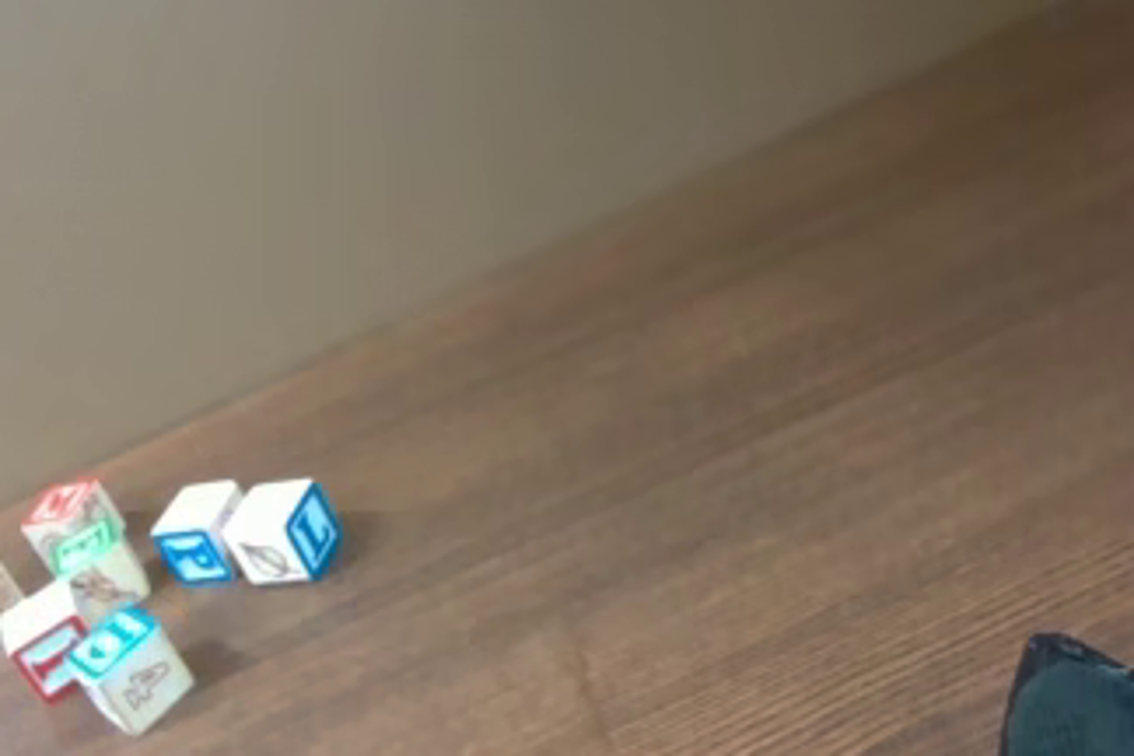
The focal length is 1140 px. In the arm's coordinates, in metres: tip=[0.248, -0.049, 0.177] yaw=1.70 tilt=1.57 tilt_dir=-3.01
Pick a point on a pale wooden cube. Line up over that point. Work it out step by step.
Pale wooden cube: pixel (285, 533)
Where the gripper would land: below the image
Error right in the image ≈ -0.144 m
Error up in the image ≈ 0.293 m
Image right, in the arm's axes = (cos(yaw), sin(yaw)) = (cos(1.70), sin(1.70)) = (-0.129, 0.992)
Image up, in the arm's axes = (-sin(yaw), cos(yaw)) = (-0.992, -0.129)
Move = error right × image right + error up × image up = -0.144 × (-0.129, 0.992) + 0.293 × (-0.992, -0.129) = (-0.272, -0.181) m
Goal = tip + move = (0.248, -0.049) + (-0.272, -0.181) = (-0.024, -0.230) m
Length of the move = √((-0.272)² + (-0.181)²) = 0.327 m
Lined up before the move (within 0.02 m)? 0.327 ≥ 0.02, so no
